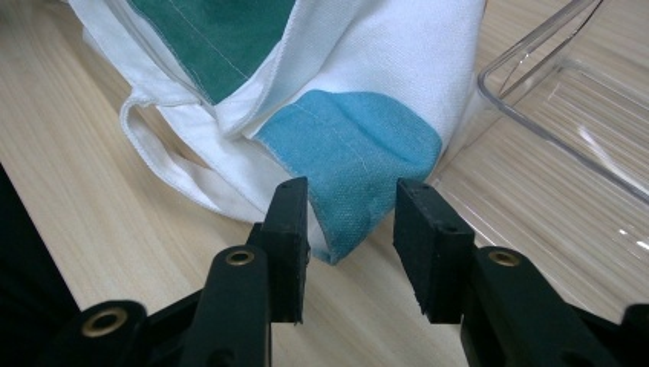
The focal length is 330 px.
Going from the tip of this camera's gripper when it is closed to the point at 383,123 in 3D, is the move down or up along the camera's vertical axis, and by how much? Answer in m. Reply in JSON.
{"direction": "up", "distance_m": 0.032}

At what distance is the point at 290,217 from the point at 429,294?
37 mm

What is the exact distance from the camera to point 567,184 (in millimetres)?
179

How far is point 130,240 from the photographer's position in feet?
0.55

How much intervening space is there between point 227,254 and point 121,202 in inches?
5.58

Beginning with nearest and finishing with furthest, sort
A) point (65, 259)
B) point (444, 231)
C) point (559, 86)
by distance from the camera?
point (444, 231)
point (65, 259)
point (559, 86)

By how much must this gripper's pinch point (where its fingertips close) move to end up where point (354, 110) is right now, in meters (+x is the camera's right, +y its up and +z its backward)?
(0.004, 0.038, -0.033)

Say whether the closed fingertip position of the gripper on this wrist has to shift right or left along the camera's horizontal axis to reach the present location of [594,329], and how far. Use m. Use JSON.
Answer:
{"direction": "right", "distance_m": 0.041}

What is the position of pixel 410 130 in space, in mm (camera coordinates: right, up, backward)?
(36, 22, -138)

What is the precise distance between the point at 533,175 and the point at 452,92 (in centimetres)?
8.3

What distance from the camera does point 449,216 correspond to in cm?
7.9

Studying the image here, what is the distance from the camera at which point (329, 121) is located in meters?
0.14

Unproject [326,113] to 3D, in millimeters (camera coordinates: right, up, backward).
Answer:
(1, 30, -146)

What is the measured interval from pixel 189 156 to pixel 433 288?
16.1 centimetres

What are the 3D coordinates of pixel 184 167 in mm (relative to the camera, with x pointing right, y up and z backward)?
(-73, 8, -174)

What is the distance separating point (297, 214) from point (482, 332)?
0.05 metres

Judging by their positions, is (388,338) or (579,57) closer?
(388,338)

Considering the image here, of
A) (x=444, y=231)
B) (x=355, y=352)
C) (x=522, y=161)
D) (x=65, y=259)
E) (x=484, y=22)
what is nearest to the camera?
(x=444, y=231)

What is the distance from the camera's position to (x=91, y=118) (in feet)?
0.68

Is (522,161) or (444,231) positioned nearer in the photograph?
(444,231)

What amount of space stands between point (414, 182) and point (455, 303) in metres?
0.04

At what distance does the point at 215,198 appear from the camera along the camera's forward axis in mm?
171

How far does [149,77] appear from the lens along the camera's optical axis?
188 millimetres

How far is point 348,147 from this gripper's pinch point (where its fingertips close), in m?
0.03

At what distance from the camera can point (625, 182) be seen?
0.18 m

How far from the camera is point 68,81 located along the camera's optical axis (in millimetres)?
224

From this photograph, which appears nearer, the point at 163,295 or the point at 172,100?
the point at 163,295
